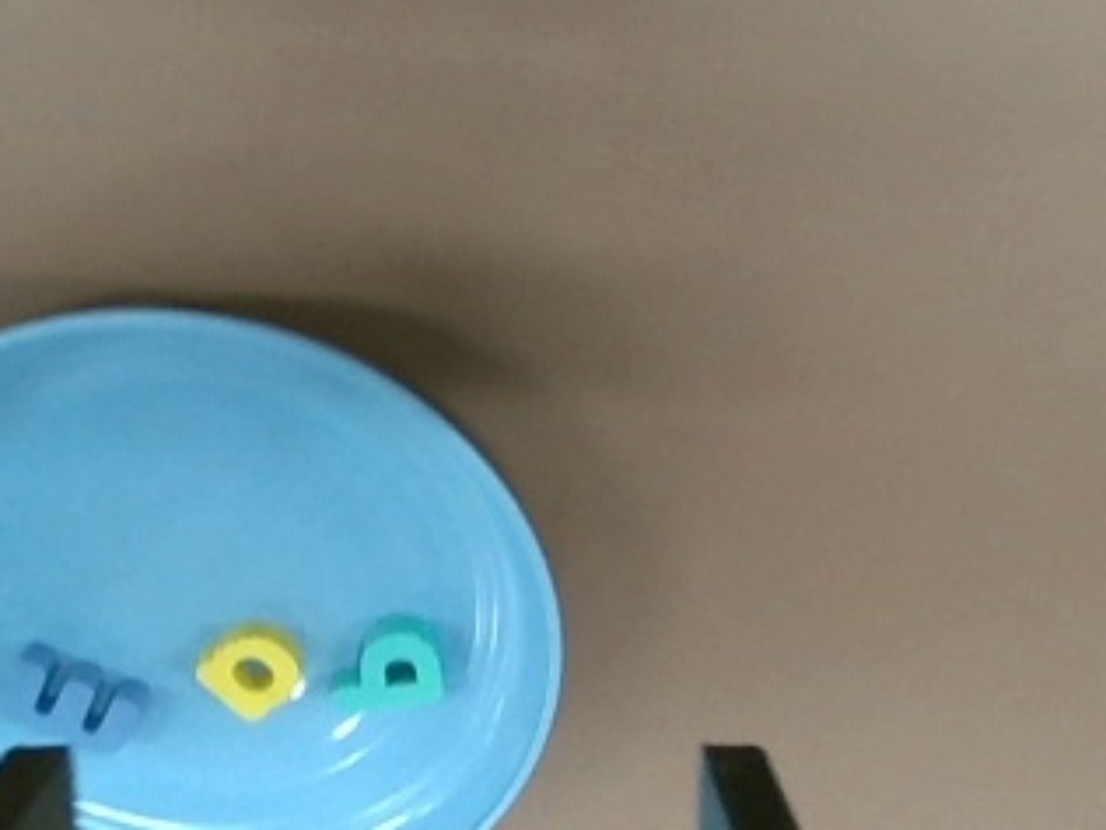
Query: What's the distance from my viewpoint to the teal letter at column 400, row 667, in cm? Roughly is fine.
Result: 37 centimetres
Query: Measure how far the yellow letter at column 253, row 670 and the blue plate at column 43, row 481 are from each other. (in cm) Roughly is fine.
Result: 8 centimetres
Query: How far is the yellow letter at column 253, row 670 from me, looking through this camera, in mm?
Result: 371 millimetres
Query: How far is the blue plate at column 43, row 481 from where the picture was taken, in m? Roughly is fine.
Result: 0.35 metres
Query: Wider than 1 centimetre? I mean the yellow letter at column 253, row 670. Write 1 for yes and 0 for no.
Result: 1
